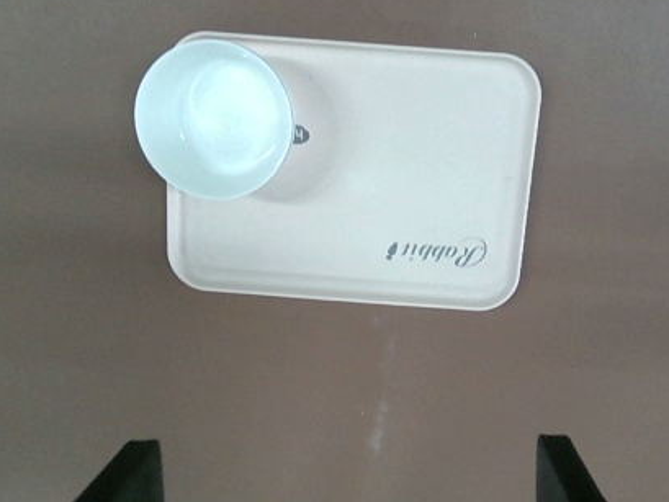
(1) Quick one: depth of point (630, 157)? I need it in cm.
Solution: 51.1 cm.
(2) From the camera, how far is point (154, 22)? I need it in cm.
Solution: 52.0 cm.
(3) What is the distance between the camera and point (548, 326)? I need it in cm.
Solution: 56.0 cm.
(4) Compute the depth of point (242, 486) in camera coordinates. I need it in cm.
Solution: 63.8 cm.
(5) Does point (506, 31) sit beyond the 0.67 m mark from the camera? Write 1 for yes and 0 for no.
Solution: 0
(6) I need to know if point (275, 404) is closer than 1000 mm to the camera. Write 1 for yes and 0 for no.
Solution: 1
